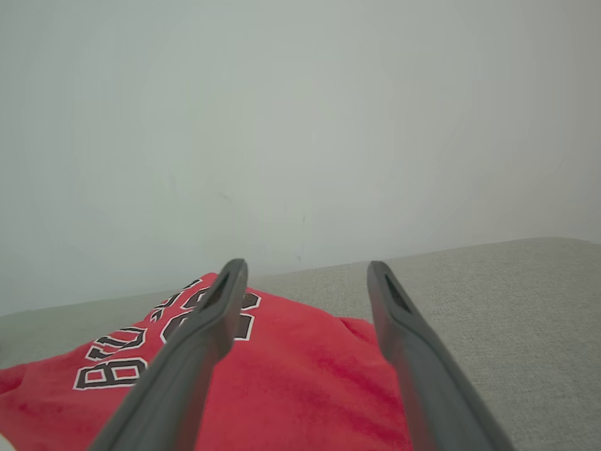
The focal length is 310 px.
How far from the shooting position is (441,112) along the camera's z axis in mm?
486

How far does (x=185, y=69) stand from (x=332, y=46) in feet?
0.79

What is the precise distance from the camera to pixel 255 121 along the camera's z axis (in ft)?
1.70

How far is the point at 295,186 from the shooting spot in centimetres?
54.8

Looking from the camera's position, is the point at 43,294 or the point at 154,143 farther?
the point at 43,294

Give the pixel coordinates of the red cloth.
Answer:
[312, 383]

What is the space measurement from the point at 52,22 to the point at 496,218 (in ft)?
2.73

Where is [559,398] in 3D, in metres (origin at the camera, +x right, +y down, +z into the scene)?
(0.163, 0.109, 0.182)

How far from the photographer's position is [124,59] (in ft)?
1.67

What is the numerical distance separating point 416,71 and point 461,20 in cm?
8.8

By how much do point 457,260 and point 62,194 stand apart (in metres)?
0.70

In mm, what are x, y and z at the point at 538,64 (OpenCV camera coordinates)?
(362, -246, 445)

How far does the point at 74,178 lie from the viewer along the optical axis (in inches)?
23.15

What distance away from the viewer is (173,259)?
62.5 cm

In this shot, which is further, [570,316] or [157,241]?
[157,241]

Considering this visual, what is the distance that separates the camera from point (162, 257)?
627 millimetres

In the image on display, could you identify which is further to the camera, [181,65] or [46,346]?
[181,65]

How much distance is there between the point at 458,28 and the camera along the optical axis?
433 millimetres
